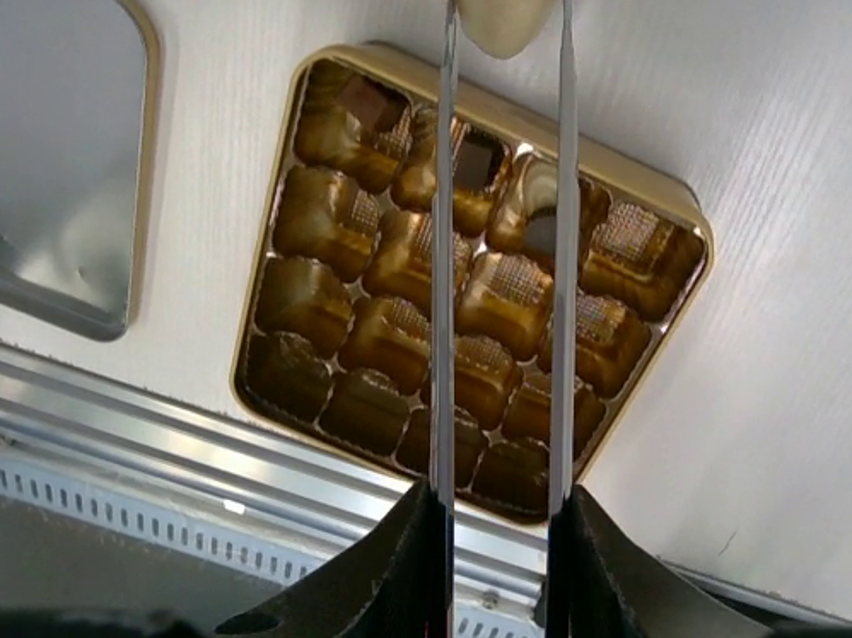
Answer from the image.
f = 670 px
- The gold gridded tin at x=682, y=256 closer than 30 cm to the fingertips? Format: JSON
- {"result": true}
